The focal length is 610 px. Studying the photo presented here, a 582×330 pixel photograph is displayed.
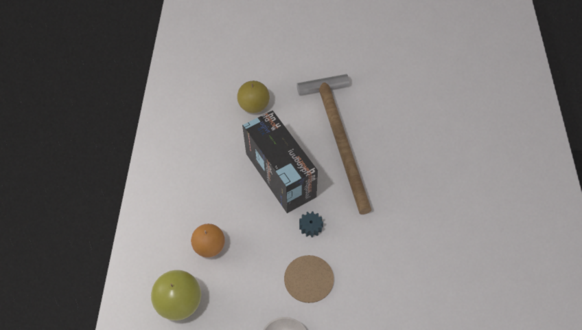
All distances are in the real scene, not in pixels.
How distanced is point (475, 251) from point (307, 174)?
33.9cm

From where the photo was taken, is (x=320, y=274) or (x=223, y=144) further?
(x=223, y=144)

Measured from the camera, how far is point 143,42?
8.617 feet

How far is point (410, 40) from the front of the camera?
1.395 metres

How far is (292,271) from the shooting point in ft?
3.575

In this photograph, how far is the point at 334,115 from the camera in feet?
4.097

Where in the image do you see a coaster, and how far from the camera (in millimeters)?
(309, 278), 1082 millimeters

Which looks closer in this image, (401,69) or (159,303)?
(159,303)

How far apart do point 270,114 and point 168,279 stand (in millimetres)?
362

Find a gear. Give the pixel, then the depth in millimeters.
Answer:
(311, 224), 1122 millimeters

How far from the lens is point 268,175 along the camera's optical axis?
1.151 metres

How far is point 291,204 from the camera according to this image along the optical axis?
44.76 inches

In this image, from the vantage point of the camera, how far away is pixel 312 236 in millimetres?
1127

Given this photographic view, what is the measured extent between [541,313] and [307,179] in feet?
1.525

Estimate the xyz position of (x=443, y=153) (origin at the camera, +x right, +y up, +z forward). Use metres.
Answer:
(0.308, 0.023, 1.226)

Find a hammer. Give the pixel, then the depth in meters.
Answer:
(339,133), 1.225 meters

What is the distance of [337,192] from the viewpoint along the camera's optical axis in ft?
3.875

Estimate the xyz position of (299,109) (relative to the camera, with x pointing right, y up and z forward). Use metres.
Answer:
(0.018, 0.117, 1.290)

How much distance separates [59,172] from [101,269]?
0.447m

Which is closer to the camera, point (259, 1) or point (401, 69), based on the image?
point (401, 69)

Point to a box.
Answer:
[280, 161]
